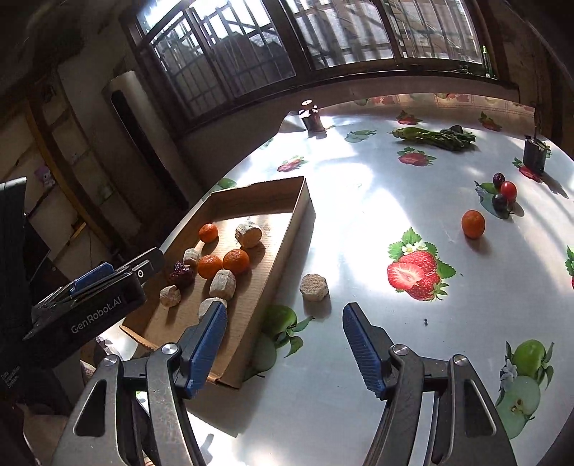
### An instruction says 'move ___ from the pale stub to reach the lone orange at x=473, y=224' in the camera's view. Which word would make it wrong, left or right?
left

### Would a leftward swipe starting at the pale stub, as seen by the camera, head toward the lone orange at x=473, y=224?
no

